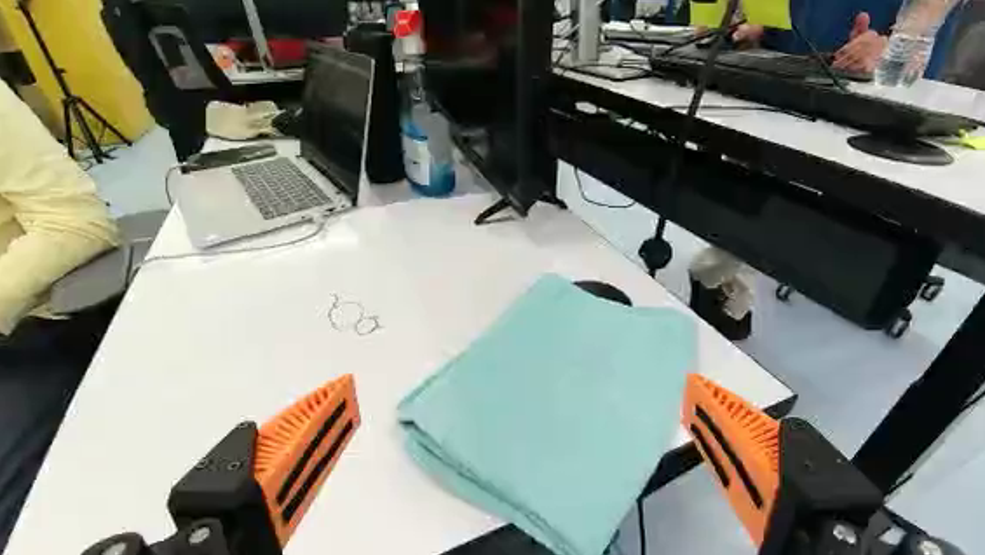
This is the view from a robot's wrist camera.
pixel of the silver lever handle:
Silver lever handle not visible
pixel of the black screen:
(483, 51)
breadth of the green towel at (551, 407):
18.6 centimeters
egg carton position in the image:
Not in the image
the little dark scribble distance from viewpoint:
45.1 centimeters
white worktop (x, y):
(237, 383)
